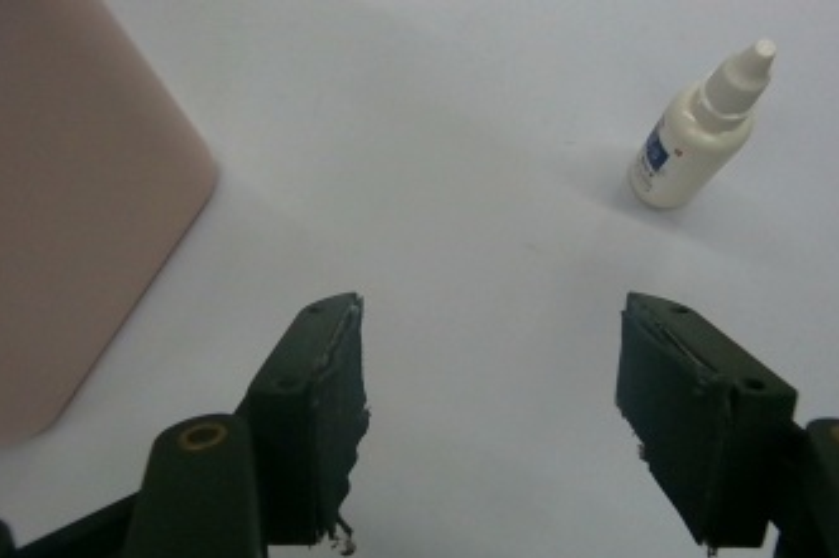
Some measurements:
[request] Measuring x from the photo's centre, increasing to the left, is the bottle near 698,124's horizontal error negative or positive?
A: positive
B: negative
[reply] B: negative
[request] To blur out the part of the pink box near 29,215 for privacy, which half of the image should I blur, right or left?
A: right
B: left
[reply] B: left
